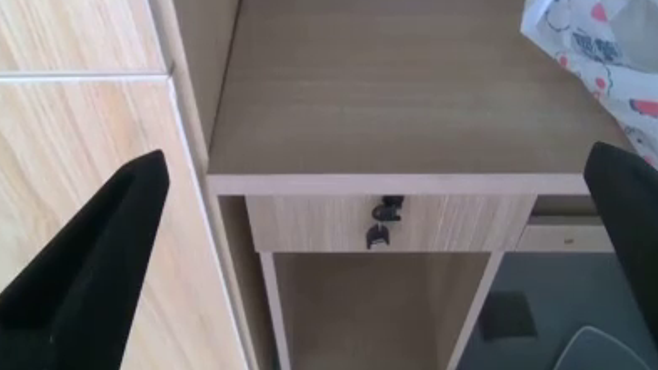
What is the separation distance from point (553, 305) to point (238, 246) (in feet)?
2.744

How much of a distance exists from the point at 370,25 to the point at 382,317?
1.964 feet

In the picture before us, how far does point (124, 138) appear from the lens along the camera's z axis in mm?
464

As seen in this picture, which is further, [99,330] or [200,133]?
[200,133]

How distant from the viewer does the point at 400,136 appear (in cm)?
53.9

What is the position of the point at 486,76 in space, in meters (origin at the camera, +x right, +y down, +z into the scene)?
(0.174, -0.118, 0.598)

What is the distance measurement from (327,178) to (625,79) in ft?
0.907

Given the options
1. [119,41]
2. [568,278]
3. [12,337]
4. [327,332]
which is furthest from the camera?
[568,278]

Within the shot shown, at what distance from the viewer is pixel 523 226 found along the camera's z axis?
1.938 ft

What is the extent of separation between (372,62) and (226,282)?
30.8 centimetres

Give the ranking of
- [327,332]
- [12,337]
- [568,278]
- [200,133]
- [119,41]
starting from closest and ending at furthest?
[12,337]
[119,41]
[200,133]
[327,332]
[568,278]

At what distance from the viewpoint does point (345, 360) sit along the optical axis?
99.9 cm

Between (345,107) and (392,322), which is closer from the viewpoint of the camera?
(345,107)

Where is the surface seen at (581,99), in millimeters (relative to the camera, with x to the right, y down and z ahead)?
(268, -89, 576)

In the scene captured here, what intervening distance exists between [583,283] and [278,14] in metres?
0.946

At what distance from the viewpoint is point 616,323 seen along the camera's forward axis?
116.7 centimetres

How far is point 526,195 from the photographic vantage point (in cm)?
55.1

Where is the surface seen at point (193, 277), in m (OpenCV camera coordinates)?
(-0.156, 0.108, 0.630)

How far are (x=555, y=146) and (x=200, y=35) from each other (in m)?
0.351

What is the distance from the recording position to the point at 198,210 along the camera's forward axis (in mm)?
540

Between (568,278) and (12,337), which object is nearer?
(12,337)

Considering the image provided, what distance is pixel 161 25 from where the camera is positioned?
0.394 metres

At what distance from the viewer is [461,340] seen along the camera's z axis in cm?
83.1
